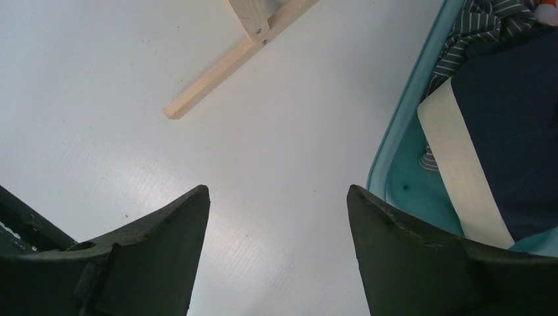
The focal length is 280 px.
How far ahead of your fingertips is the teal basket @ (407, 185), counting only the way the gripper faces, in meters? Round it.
0.09 m.
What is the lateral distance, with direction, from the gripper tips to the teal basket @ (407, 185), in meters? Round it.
Right: 0.14 m.
